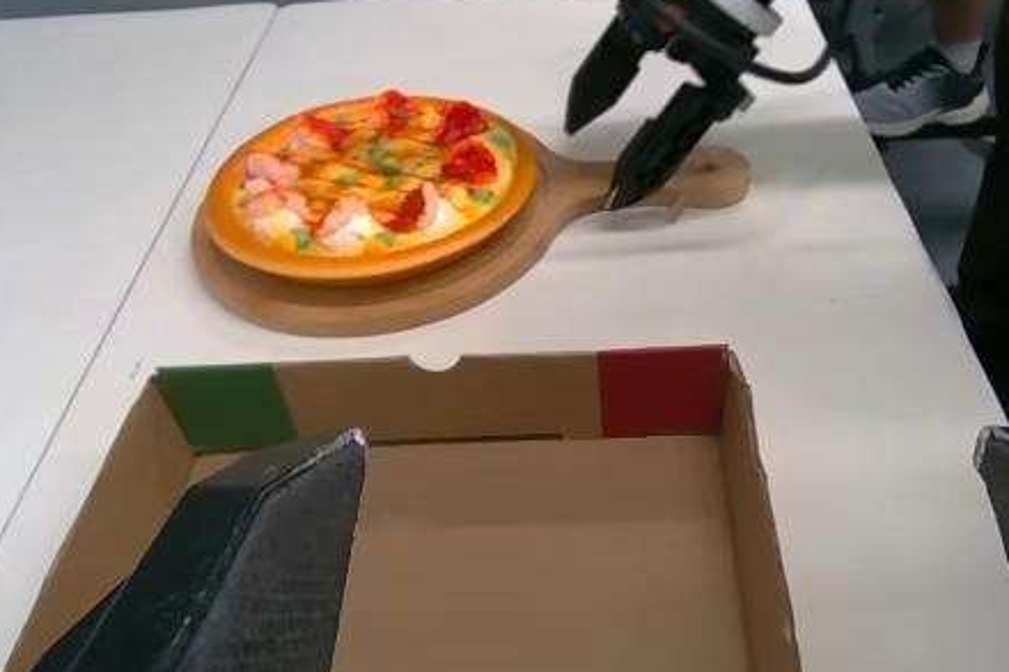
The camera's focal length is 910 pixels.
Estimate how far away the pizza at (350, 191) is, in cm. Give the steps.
Real size: about 15.9 cm
Edges: (210, 225), (527, 149)
Size in pixels = sqrt((527 - 210)^2 + (225 - 149)^2) = 326 px
Distance from the camera = focal length * real size / size in pixels = 910 * 15.9 / 326 = 44.4 cm
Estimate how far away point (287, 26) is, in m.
0.667
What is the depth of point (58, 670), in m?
0.059
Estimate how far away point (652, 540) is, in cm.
32.1
